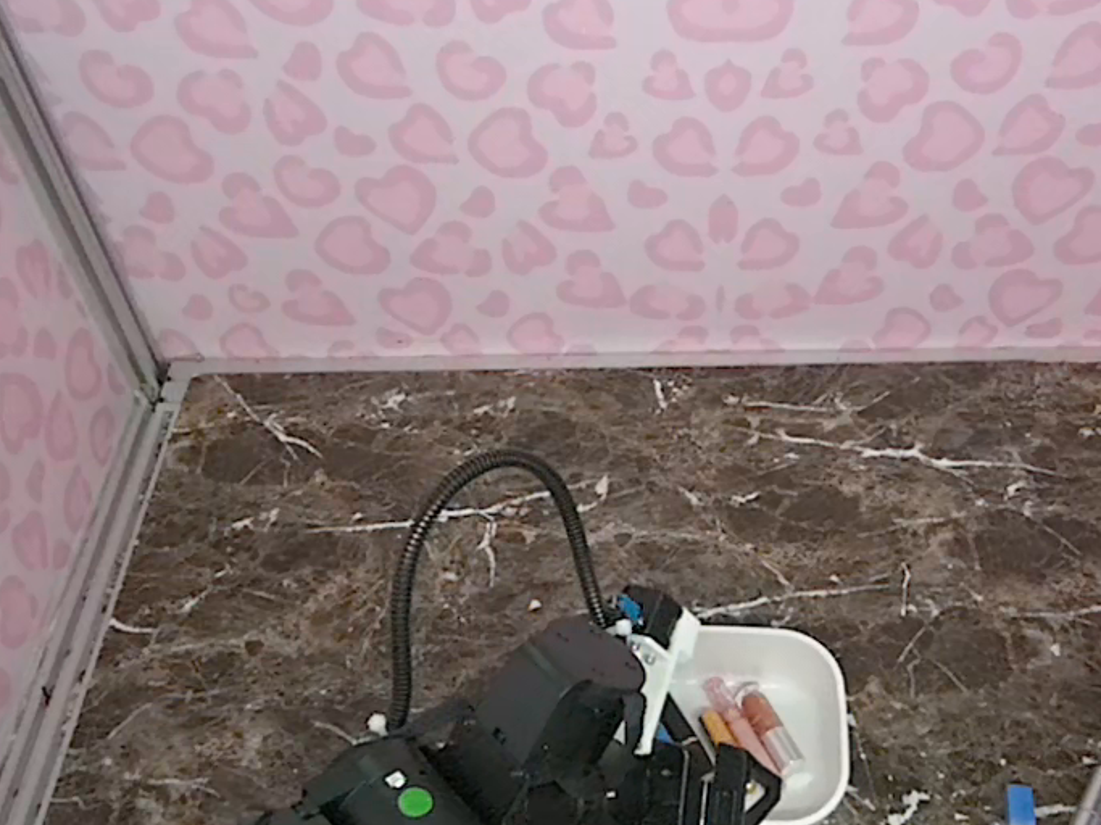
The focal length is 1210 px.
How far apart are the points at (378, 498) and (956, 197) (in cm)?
61.3
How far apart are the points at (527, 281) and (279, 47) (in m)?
0.314
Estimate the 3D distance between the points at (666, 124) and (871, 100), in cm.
18.1
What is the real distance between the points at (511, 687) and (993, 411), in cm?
75.8
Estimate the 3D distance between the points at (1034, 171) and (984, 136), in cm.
6.2
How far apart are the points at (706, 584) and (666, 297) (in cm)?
31.8
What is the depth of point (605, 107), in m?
1.058
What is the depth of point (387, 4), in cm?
98.6
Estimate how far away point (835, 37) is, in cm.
101.3
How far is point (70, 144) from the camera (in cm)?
107.6
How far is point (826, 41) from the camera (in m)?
1.012
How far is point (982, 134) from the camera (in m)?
1.084
